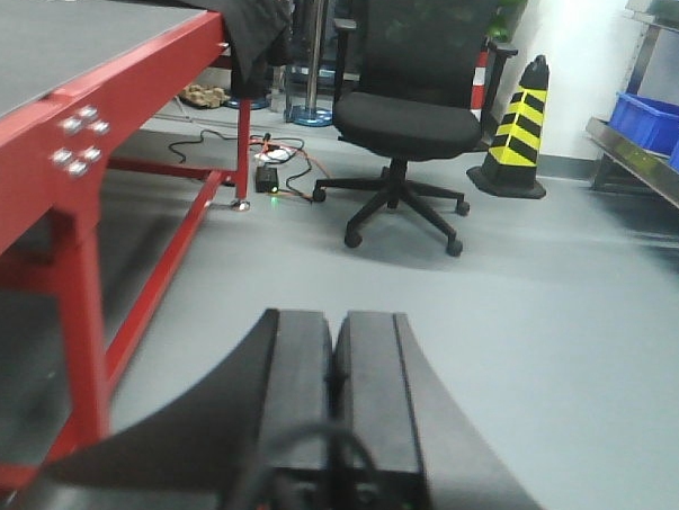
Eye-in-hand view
estimated depth of the grey floor near (538, 323) - 5.7 ft
distance camera to the spot at (582, 464) - 4.1 ft
the spot at (635, 235) depth (from camera) - 8.0 ft
the spot at (440, 145) distance from viewpoint - 5.9 ft
the spot at (123, 282) camera distance - 5.4 ft
